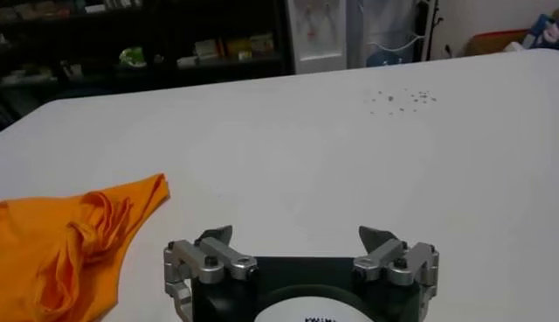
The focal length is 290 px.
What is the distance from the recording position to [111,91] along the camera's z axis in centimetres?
121.8

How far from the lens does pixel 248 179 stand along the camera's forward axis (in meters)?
0.397

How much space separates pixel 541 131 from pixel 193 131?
0.532 metres

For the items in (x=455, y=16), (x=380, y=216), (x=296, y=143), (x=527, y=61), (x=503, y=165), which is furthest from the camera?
(x=455, y=16)

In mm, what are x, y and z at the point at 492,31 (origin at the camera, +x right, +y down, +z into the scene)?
(1349, -842, 1825)

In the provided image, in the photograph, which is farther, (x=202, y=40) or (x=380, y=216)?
(x=202, y=40)

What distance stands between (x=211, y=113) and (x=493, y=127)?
47.3cm

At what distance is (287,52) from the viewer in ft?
5.694

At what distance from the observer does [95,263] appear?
1.044ft

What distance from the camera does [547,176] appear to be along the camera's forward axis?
1.060 ft

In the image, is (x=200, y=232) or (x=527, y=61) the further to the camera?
(x=527, y=61)

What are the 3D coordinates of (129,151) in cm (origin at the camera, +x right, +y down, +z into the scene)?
(-27.1, -1.8, 50.5)

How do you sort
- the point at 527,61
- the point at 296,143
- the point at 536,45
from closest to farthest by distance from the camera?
the point at 296,143
the point at 527,61
the point at 536,45

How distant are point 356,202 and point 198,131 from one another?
12.54 inches

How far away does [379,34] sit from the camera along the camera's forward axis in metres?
1.882

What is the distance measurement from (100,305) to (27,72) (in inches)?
107.60

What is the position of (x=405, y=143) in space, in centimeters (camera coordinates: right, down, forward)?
(17.5, -2.6, 40.5)

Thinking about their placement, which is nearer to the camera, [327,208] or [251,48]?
[327,208]

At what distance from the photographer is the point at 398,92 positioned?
20.48 inches

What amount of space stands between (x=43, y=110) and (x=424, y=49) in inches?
68.97

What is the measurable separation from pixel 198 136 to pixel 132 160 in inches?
4.59

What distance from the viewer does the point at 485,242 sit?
0.274 metres

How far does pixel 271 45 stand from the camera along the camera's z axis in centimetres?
184.3
